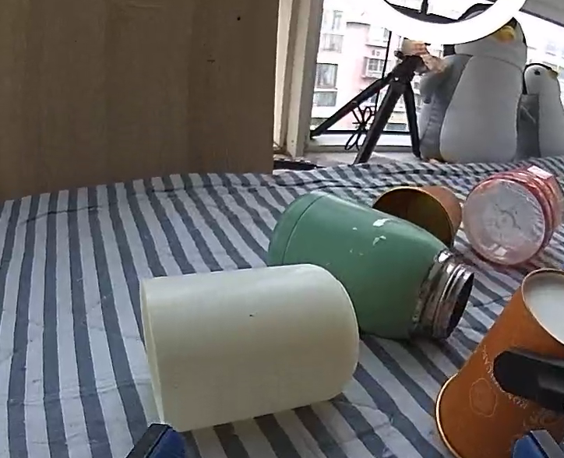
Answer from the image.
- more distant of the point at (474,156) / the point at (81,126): the point at (474,156)
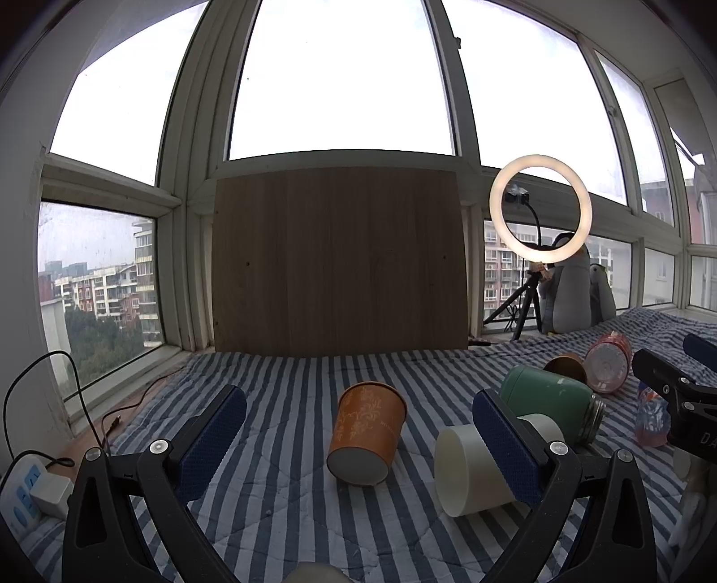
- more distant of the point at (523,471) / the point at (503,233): the point at (503,233)
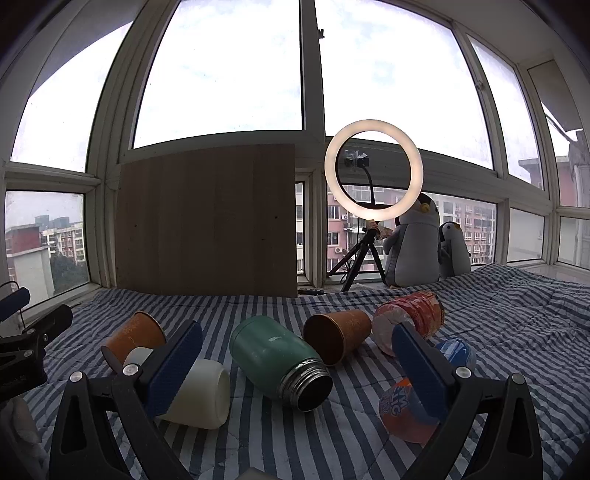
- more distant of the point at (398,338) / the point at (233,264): the point at (233,264)
